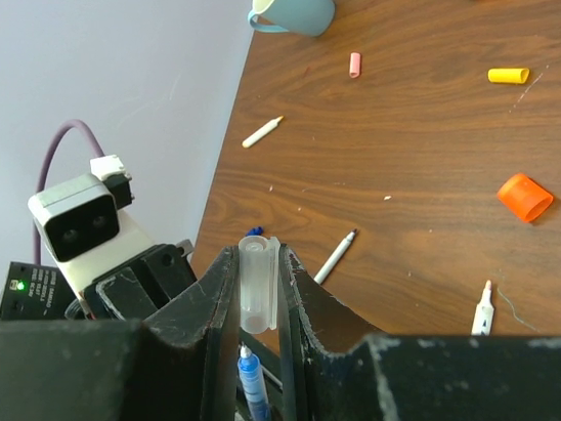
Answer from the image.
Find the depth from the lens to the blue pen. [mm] 173 millimeters
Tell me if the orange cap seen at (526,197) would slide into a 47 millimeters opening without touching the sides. yes
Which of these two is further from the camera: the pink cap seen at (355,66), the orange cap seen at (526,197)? the pink cap
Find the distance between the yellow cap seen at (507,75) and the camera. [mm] 347 millimeters
